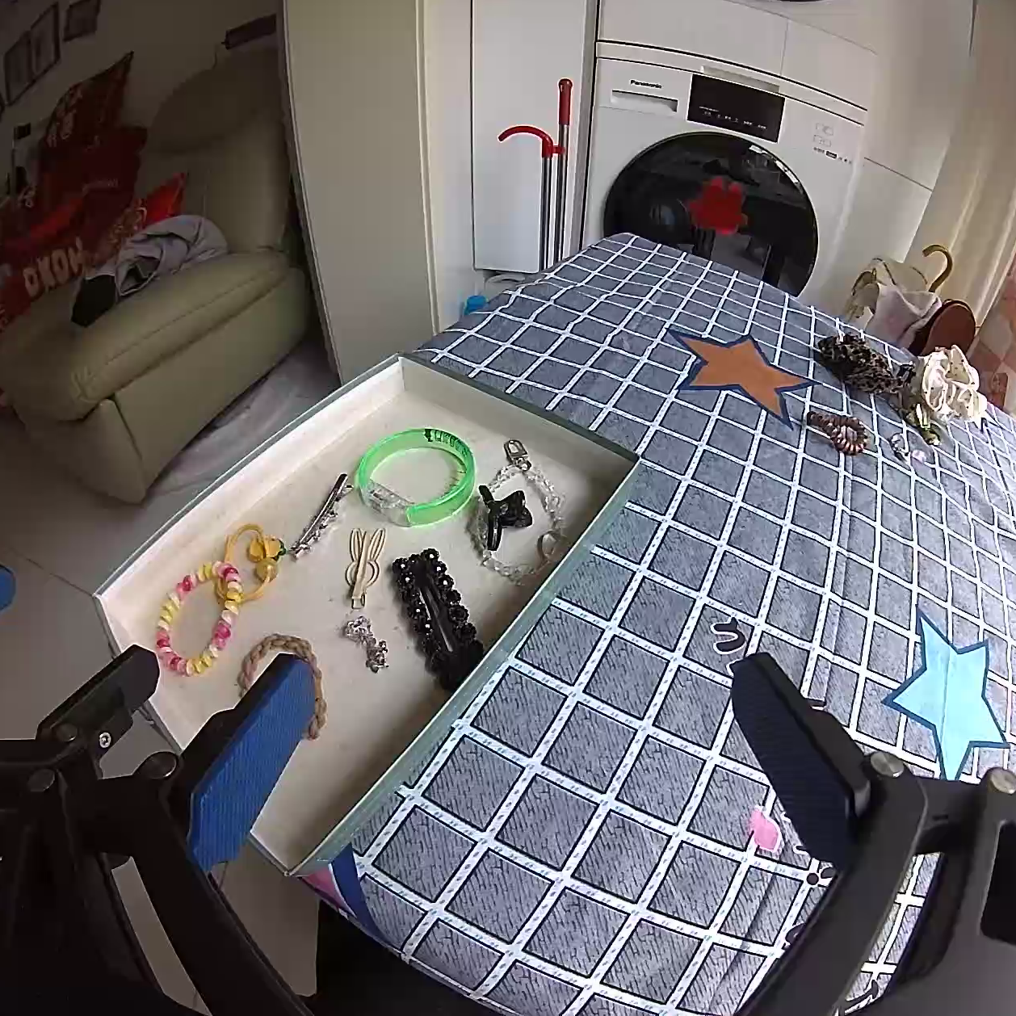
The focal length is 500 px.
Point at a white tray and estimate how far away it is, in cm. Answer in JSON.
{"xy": [388, 719], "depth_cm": 22.5}
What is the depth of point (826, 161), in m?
0.69
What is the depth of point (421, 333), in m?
0.98
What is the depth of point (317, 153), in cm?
67.5
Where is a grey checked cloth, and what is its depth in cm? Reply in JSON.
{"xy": [568, 857], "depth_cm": 18.6}
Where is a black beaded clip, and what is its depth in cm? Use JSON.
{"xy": [434, 606], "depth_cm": 25.7}
